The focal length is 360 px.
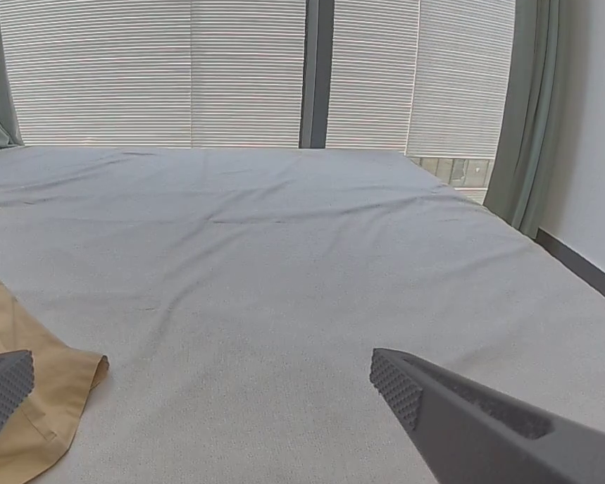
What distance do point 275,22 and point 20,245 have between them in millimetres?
1289

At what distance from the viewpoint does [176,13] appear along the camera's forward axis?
121.6cm

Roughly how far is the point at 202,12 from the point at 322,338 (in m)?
1.339

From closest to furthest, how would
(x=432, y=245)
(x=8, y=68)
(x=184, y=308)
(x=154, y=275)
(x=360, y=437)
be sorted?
(x=360, y=437) < (x=184, y=308) < (x=154, y=275) < (x=432, y=245) < (x=8, y=68)

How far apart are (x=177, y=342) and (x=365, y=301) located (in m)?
0.301

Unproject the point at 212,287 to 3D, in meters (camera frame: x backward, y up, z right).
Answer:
(-0.586, -0.076, -0.143)

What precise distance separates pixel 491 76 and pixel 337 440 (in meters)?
1.726

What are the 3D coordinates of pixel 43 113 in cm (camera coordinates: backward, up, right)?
(-121.8, 52.4, -108.5)

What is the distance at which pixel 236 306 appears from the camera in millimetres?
553

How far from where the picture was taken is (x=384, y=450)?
375 millimetres

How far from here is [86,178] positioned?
36.86 inches

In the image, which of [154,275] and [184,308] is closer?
[184,308]

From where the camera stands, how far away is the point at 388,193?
42.31 inches

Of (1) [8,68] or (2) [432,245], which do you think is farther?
(1) [8,68]

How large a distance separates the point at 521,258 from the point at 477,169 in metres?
1.098

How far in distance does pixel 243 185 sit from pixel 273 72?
2.314 ft

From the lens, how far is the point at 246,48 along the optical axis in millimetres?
1366

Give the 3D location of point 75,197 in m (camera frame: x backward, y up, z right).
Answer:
(-0.808, 0.098, -0.573)

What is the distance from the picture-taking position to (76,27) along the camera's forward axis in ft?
3.639

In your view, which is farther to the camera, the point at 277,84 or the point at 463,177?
the point at 463,177

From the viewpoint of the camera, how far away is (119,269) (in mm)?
586

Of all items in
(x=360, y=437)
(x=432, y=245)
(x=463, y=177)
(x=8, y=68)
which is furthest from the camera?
(x=463, y=177)

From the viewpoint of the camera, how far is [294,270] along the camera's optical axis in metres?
0.662
